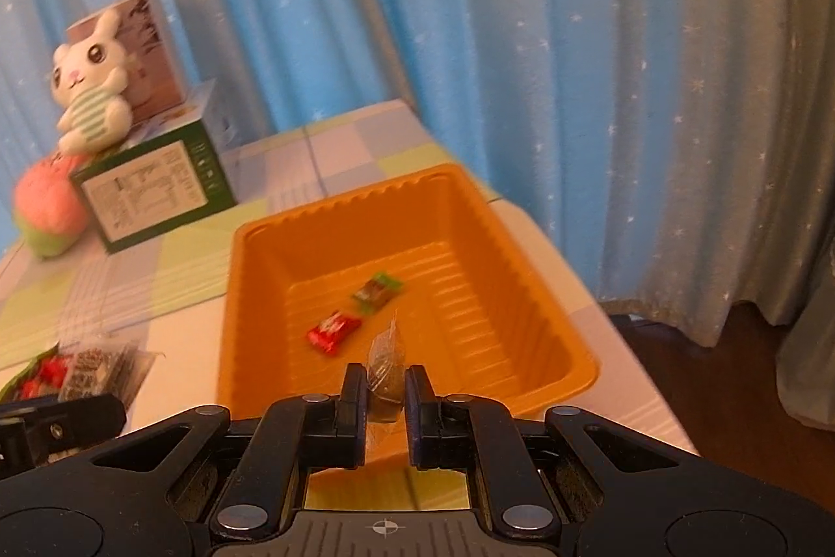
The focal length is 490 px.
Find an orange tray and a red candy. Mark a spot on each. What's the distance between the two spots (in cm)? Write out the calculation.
Orange tray: pixel (477, 316), depth ≈ 37.8 cm
Red candy: pixel (326, 337), depth ≈ 37.9 cm
Gap across the image ≈ 12.0 cm
Depth gap = 37.9 - 37.8 = 0.1 cm
Total distance = √(gap across the image² + depth gap²) = √(12.0² + 0.1²) = 12.0 cm
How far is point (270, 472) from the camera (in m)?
0.067
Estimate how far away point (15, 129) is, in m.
0.889
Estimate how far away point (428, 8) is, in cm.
77.2
